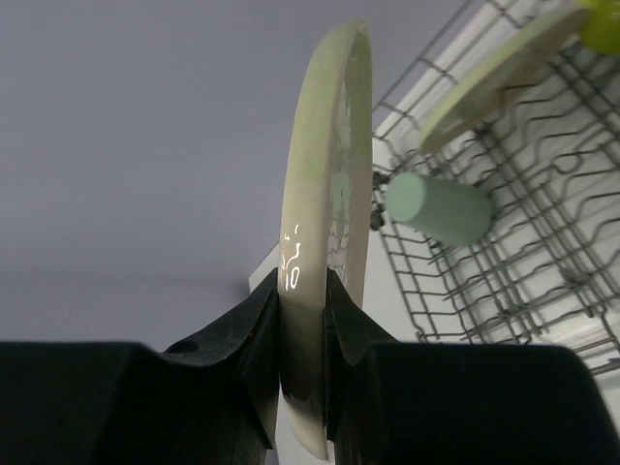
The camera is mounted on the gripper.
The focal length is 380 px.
Q1. hey which is further back, the cream plate @ (327, 189) or the dish rack
Reply in plain English.
A1. It's the dish rack.

Q2. I want to know how far the cup @ (449, 210) is from the camera. In centimeters, please. Reply in plain English.
A2. Close to 45.1cm.

Q3. Let's figure out how wide the cup @ (449, 210) is. In centimeters, please. Reply in plain English.
A3. Probably around 7.1cm.

